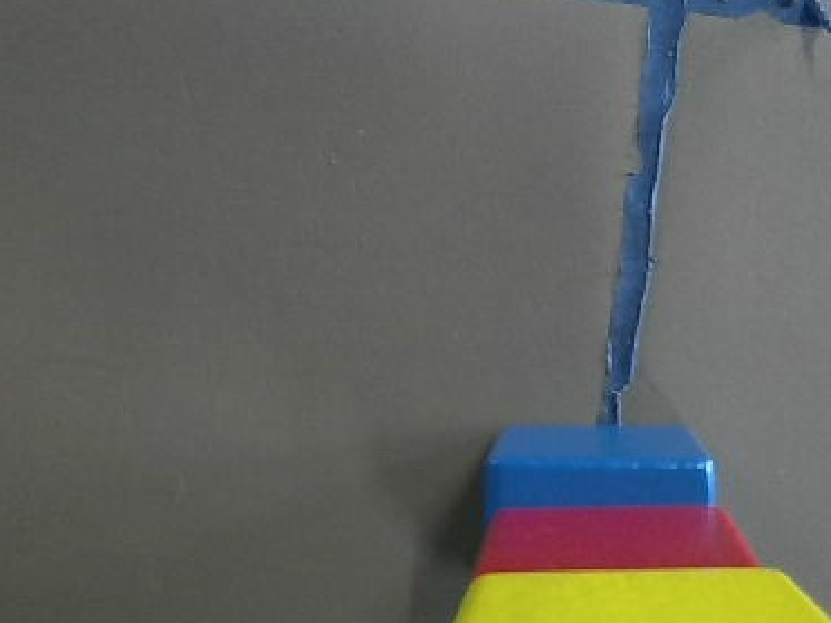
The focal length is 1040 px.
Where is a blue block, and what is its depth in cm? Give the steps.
Pixel: (537, 465)
Endpoints: (486, 475), (711, 457)
Size in pixels = sqrt((711 - 486)^2 + (475 - 457)^2) = 226 px
Physical size: about 4.9 cm
Depth = focal length * physical size / size in pixels = 1040 * 4.9 / 226 = 22.5 cm
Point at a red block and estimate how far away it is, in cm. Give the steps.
Pixel: (606, 537)
Endpoints: (484, 542), (741, 533)
Size in pixels = sqrt((741 - 484)^2 + (542 - 533)^2) = 257 px
Physical size: about 4.9 cm
Depth = focal length * physical size / size in pixels = 1040 * 4.9 / 257 = 19.8 cm
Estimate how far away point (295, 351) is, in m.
0.273
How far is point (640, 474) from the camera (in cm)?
22.1
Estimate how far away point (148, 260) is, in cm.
27.1
